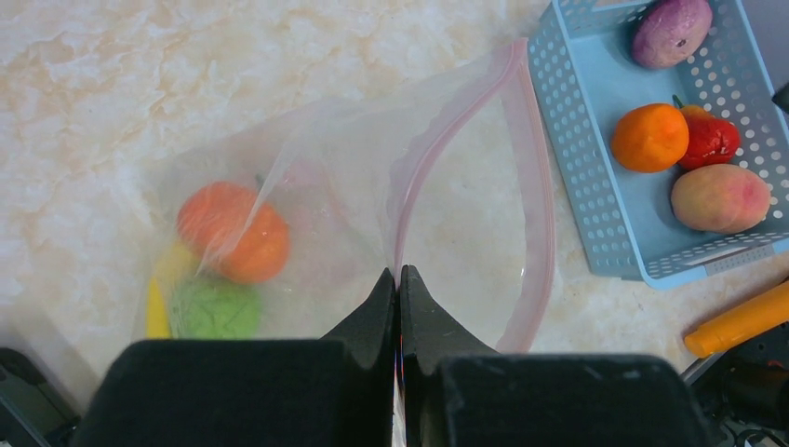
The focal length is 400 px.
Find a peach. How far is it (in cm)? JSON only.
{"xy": [721, 197], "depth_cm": 39.9}
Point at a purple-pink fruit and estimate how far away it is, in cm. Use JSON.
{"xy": [670, 31], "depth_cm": 41.9}
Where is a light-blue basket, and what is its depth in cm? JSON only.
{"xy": [577, 158], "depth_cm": 40.7}
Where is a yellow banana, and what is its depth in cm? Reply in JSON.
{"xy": [156, 298], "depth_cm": 35.5}
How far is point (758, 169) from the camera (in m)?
0.424
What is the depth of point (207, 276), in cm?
35.9
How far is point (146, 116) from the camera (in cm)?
37.9
